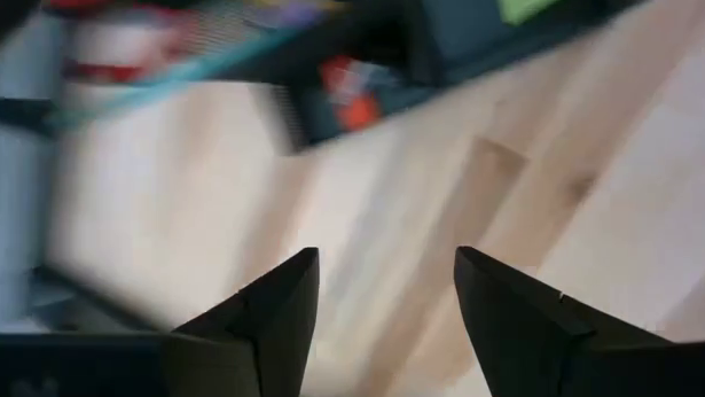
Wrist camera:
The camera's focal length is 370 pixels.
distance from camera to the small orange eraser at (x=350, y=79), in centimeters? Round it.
I'd say 24 centimeters.
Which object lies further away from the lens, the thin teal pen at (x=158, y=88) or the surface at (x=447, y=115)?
The thin teal pen at (x=158, y=88) is further away.
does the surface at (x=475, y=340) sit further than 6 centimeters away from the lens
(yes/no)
yes
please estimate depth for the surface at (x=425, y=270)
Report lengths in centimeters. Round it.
Around 28 centimeters.
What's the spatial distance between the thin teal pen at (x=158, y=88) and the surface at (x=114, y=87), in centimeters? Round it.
Around 4 centimeters.
